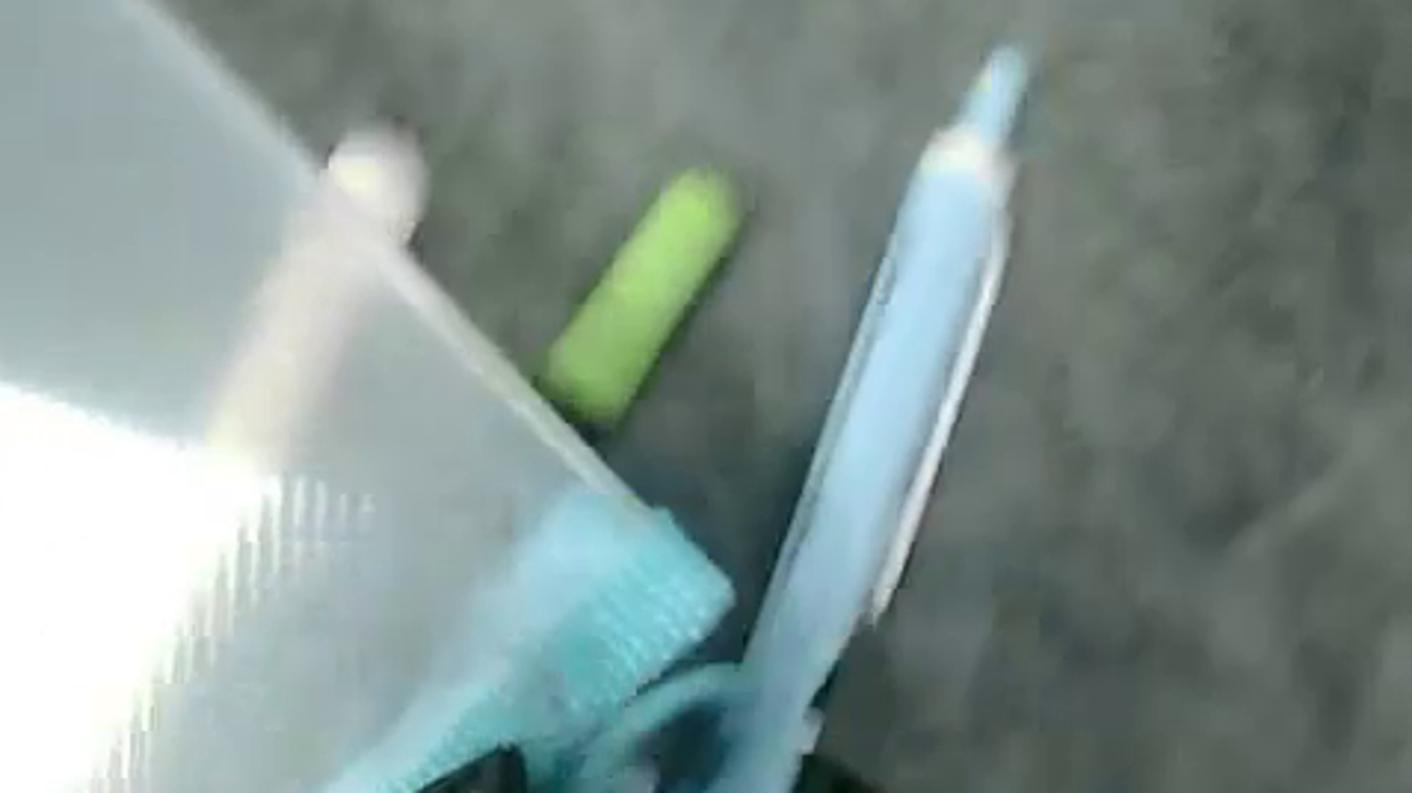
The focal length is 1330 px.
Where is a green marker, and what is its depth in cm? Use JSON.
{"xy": [643, 294], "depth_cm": 14.3}
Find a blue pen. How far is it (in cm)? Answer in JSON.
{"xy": [851, 471], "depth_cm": 14.7}
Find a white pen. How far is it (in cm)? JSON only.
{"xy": [324, 279], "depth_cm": 14.4}
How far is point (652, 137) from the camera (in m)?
0.15
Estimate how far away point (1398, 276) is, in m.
0.16
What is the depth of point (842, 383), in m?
0.15
